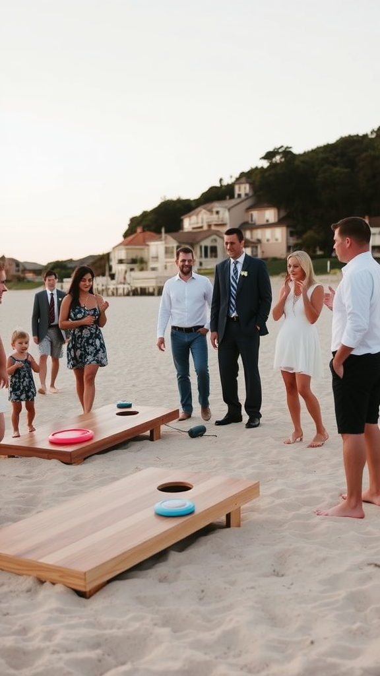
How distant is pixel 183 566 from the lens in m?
3.90

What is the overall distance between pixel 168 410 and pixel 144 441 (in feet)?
1.63

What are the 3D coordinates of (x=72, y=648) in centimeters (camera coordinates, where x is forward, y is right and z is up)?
(302, -53, -141)

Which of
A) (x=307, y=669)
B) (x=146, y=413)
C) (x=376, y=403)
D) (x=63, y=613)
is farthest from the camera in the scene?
(x=146, y=413)

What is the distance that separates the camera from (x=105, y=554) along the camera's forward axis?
11.8 ft

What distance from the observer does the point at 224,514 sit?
4.41 m

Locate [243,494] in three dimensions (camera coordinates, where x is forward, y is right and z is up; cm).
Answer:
(454, 36, -107)

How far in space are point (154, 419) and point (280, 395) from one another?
3036 millimetres

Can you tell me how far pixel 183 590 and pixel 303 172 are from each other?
7345 centimetres

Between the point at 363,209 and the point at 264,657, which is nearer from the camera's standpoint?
the point at 264,657

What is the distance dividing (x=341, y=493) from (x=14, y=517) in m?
2.48

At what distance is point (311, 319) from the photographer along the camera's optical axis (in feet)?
21.1

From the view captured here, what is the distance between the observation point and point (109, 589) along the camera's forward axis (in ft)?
11.8

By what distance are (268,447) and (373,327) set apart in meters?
2.67

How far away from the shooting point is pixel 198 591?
358 centimetres

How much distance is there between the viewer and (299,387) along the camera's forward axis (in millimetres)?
6500

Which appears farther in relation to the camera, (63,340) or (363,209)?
(363,209)

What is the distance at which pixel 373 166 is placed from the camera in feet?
234

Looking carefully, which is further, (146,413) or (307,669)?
(146,413)

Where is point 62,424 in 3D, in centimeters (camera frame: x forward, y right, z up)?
(712, -137, -93)

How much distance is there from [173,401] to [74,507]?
522 cm

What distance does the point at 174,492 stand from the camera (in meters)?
4.85

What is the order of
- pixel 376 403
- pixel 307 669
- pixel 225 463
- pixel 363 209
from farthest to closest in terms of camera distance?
pixel 363 209, pixel 225 463, pixel 376 403, pixel 307 669
